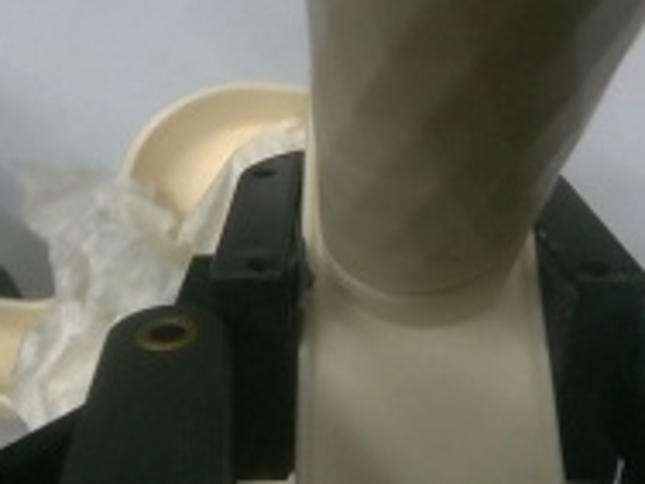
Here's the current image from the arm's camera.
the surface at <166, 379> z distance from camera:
0.07 m
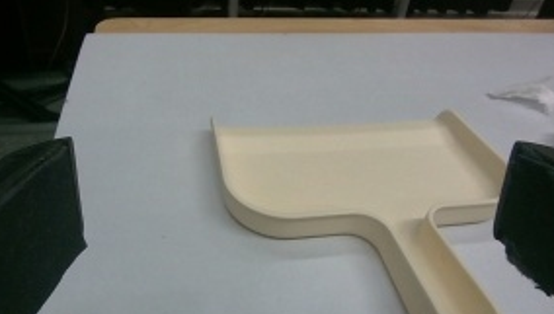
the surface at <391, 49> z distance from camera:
0.44 m
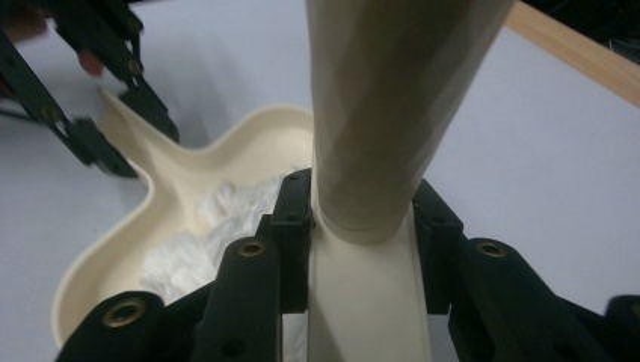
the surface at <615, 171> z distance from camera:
0.22 m
